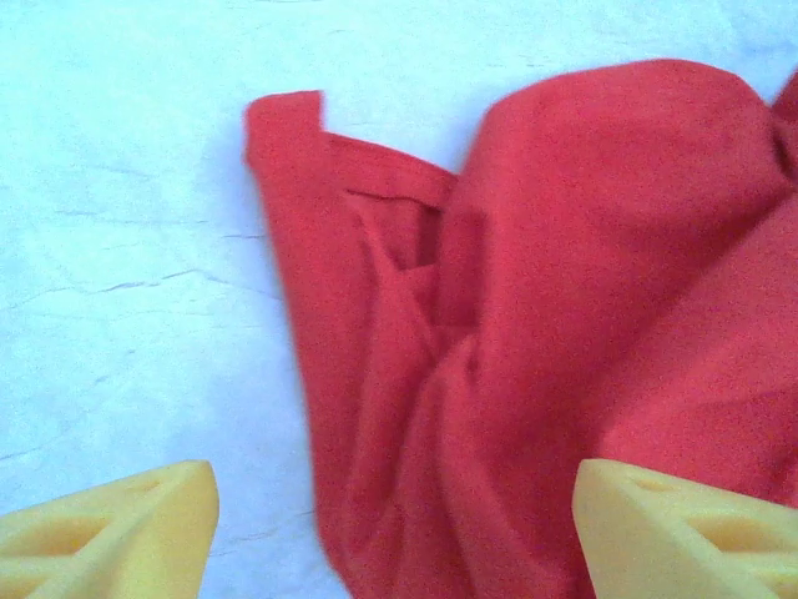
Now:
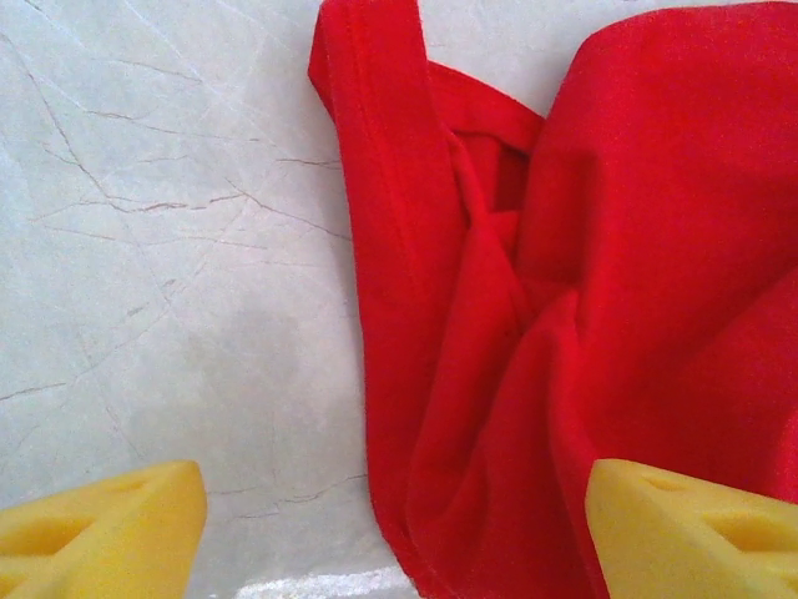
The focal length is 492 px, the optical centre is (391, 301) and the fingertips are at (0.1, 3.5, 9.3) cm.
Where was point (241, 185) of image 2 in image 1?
[190, 262]
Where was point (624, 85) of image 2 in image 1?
[519, 146]
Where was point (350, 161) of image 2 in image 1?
[277, 237]
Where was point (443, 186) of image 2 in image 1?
[352, 255]
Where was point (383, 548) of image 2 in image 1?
[333, 577]
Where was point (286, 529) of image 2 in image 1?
[245, 565]
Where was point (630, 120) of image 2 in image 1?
[524, 177]
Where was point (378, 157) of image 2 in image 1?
[299, 233]
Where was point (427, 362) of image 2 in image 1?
[352, 408]
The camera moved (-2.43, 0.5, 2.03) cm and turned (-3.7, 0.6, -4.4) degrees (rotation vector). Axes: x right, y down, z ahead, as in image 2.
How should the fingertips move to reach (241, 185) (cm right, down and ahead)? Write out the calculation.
Match in image 1: (190, 262)
Lens distortion: small
Corrected for the turn = (190, 262) rotated by (3.7, -0.6, 4.4) degrees = (187, 214)
Parallax in x = 187 - 241 = -54 px
Pixels from centre = 187 - 391 = -204 px
Depth = (focal length * move right - pixels from centre * move ahead) / parallax = (492 * (-2.43) - (-204) * 2.03) / (-54) = (-1195.56 - (-414.12)) / (-54) = -781.44 / (-54) = 14.5 cm
Right of the camera = (x - centre x) * depth / focal length = (241 - 391) * 14.5 / 492 = -4.4 cm
Down from the camera = (y - centre y) * depth / focal length = (185 - 301) * 14.5 / 492 = -3.4 cm
From the fingertips = (right, down, depth) - fingertips = (-4.4, -3.4, 14.5) - (0.1, 3.5, 9.3) = (-4.5, -6.9, 5.2) cm
Would closing now pinch that exact spot? no
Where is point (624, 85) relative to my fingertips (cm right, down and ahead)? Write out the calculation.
Match in image 1: (519, 146)
Lens distortion: small
Corrected for the turn = (519, 146) rotated by (3.7, -0.6, 4.4) degrees = (529, 121)
Parallax in x = 529 - 624 = -95 px
Pixels from centre = 529 - 391 = 138 px
Depth = (focal length * move right - pixels from centre * move ahead) / parallax = (492 * (-2.43) - 138 * 2.03) / (-95) = (-1195.56 - 280.14) / (-95) = -1475.7 / (-95) = 15.5 cm
Right of the camera = (x - centre x) * depth / focal length = (624 - 391) * 15.5 / 492 = 7.3 cm
Down from the camera = (y - centre y) * depth / focal length = (85 - 301) * 15.5 / 492 = -6.8 cm
From the fingertips = (right, down, depth) - fingertips = (7.3, -6.8, 15.5) - (0.1, 3.5, 9.3) = (7.2, -10.3, 6.2) cm
Would closing now pinch that exact spot? no
